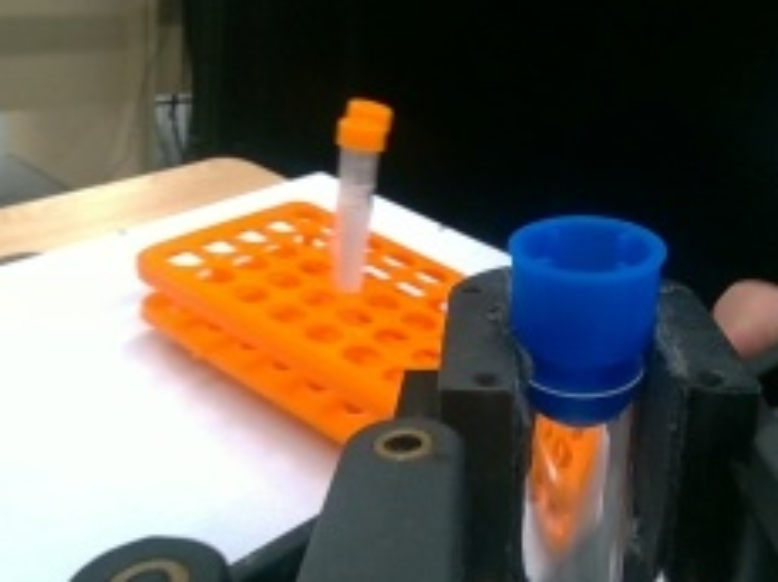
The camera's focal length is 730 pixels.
Q1. Find the distance between the blue cap near (587, 311) and the camera. Reply in plain English.
A1. About 3 in.

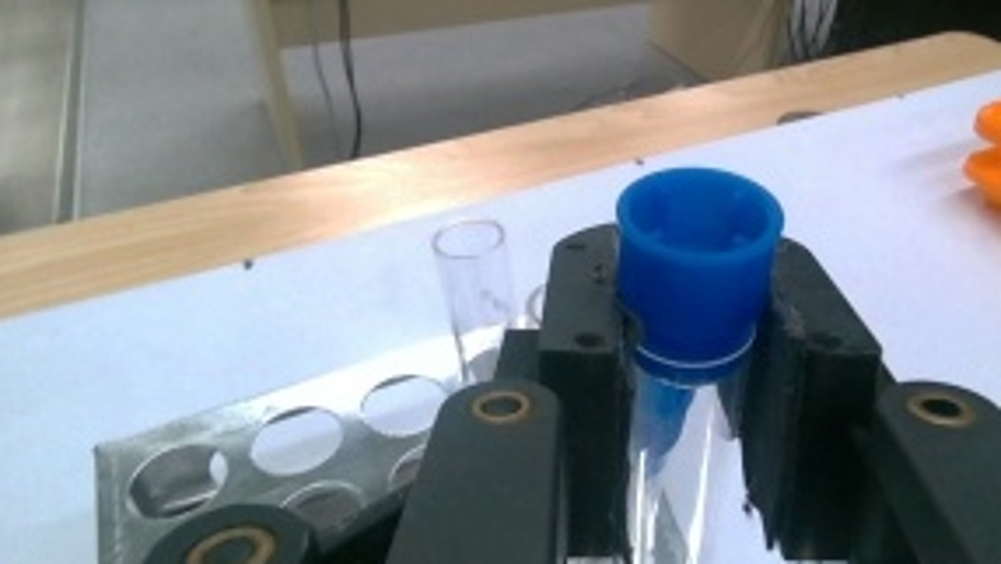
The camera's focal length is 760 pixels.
Q2. Find the distance between the blue screw cap near (701, 267) and the camera. Reply in plain English.
A2. About 3 in.

